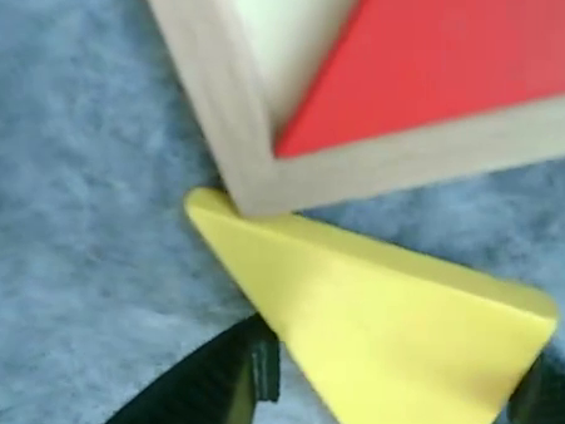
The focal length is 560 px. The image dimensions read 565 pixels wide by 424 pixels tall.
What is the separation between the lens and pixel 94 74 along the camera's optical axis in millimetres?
92

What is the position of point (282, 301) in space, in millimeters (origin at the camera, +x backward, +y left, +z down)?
(-99, 0, 16)

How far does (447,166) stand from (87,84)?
0.058 m

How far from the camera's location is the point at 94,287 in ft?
0.380

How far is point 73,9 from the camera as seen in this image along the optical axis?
87mm

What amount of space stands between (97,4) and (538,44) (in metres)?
0.062

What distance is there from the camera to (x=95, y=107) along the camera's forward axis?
0.095 m

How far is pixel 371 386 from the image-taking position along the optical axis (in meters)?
0.106

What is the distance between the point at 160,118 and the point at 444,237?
0.050 metres

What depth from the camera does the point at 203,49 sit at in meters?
0.076

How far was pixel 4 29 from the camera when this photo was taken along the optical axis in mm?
91

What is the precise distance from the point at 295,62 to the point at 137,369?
7.9 cm

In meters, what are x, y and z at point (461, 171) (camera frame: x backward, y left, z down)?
(-0.074, -0.024, -0.005)

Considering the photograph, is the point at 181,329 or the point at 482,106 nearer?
the point at 482,106

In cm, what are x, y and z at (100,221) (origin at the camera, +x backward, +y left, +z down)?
(-10.7, 3.3, 0.2)

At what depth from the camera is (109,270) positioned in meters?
0.113

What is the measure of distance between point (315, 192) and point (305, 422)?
6.2 cm

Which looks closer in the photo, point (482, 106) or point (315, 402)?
point (482, 106)

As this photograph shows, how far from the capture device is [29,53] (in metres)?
0.092

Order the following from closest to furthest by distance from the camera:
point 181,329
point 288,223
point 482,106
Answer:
point 482,106
point 288,223
point 181,329

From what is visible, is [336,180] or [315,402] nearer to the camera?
[336,180]

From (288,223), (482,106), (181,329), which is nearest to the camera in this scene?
(482,106)

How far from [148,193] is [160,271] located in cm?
1.7
